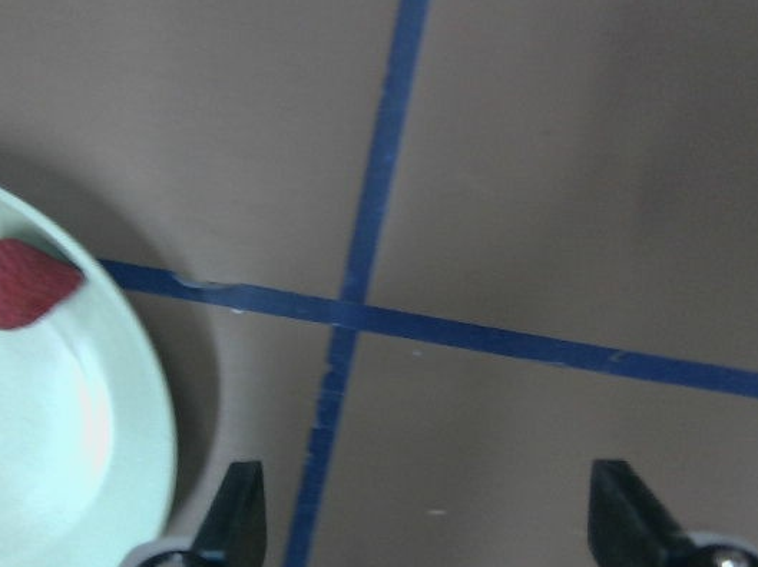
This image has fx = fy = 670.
Lateral shift needed to align the end effector with the plate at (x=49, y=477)? A rough figure will do.
Answer: Left by 14cm.
Please give the horizontal and the vertical move that line up the jaws with the strawberry at (x=12, y=284). A rough figure will do.
Answer: Left by 13cm, up by 4cm.
What is the remaining forward travel for the fingers to reach the plate? A rough figure will do.
Answer: 8cm.
How far does the camera sit from the strawberry at (x=12, y=284)? A rough figure will do.
Answer: 21cm.
